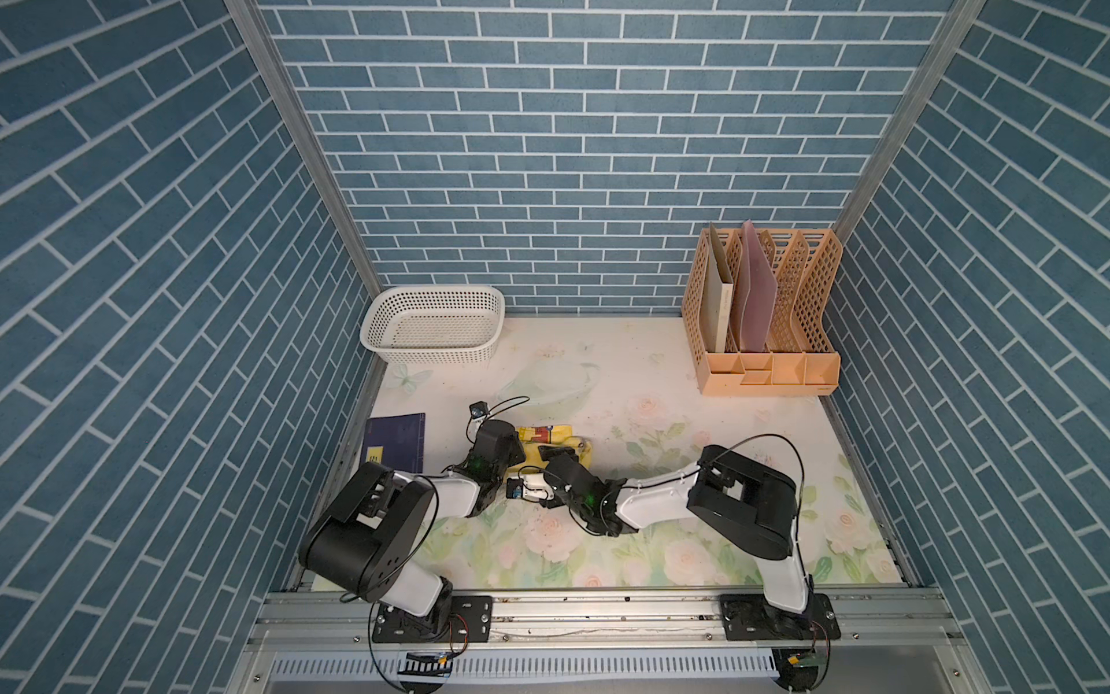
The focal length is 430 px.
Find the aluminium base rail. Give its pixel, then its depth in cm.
(520, 619), 76.4 cm
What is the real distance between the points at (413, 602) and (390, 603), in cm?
6.8
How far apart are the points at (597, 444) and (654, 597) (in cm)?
32.2
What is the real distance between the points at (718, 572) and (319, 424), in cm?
88.4
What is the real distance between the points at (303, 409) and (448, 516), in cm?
48.3
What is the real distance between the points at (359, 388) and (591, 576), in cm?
75.4
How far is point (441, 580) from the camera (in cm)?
64.9
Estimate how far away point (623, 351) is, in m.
1.145
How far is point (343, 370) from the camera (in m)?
1.035
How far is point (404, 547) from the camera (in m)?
0.470
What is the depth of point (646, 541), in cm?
84.1
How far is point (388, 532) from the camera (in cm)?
45.6
